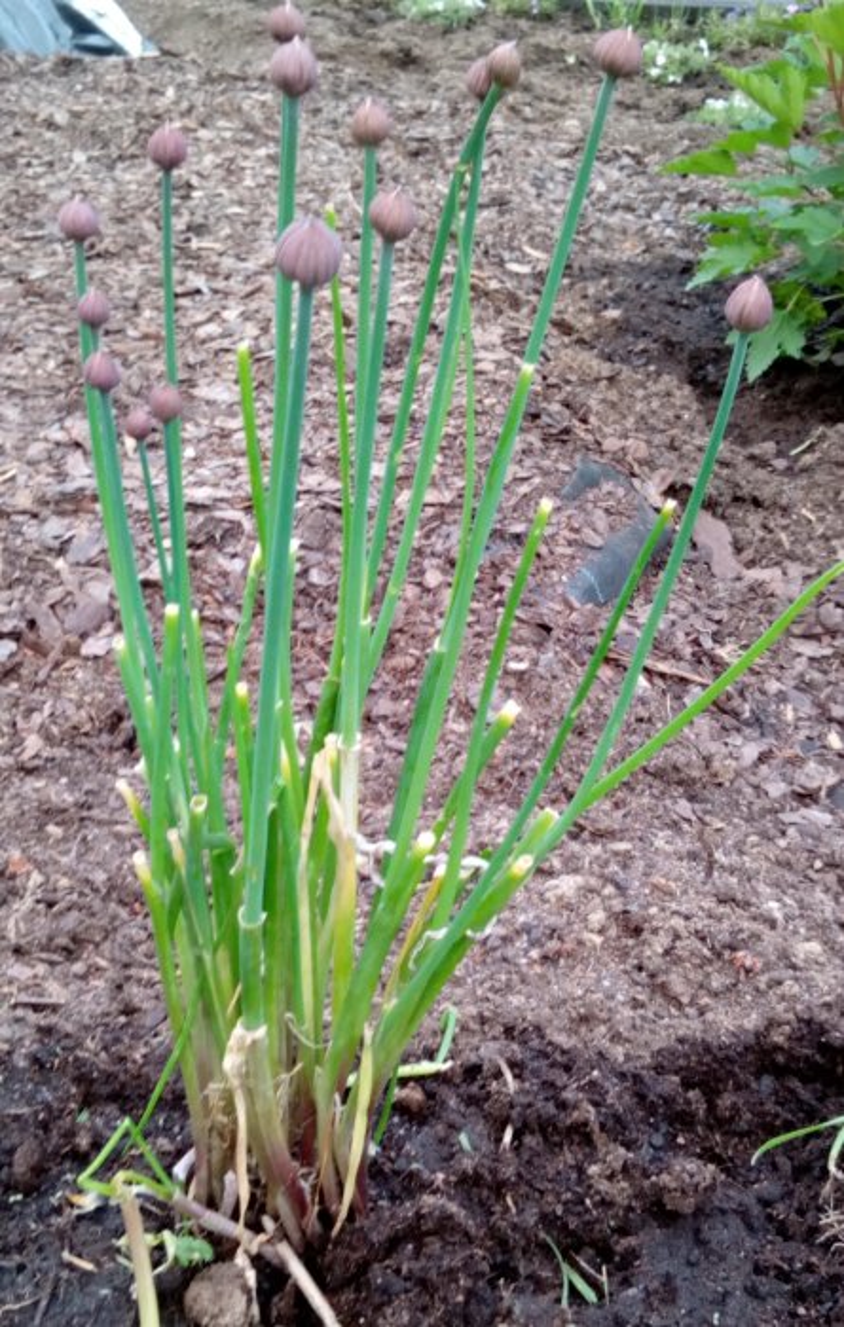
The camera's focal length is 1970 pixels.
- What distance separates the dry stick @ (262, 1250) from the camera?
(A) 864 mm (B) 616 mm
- (B)
